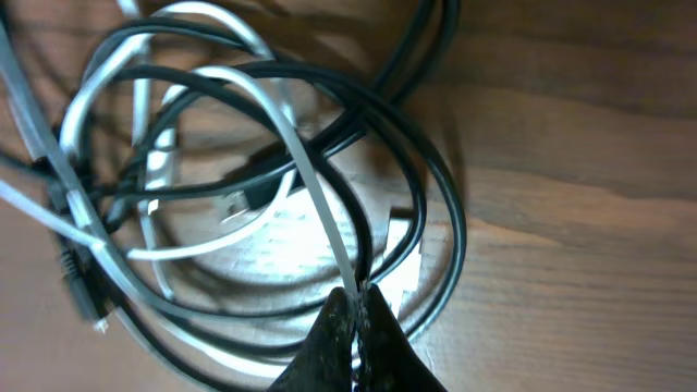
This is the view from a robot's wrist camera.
How far does the point at (619, 272) lie from the point of view of this shot? A rough figure will do.

roughly 5 in

Judging from the image, how far is the point at (619, 272) from the point at (146, 103)? A rough figure will do.

roughly 7 in

Estimate depth: the point at (121, 162). A rough figure will do.

roughly 5 in

Can you tell how far the point at (106, 136) is from the camera? A rough figure will do.

roughly 5 in

Depth of the point at (455, 296) from the viewer? A rough figure will do.

roughly 5 in

Of the point at (382, 113) and the point at (47, 320), which lies nearer to the camera?

the point at (382, 113)

Are the camera and the point at (146, 103) separated by more than 2.8 in?

yep

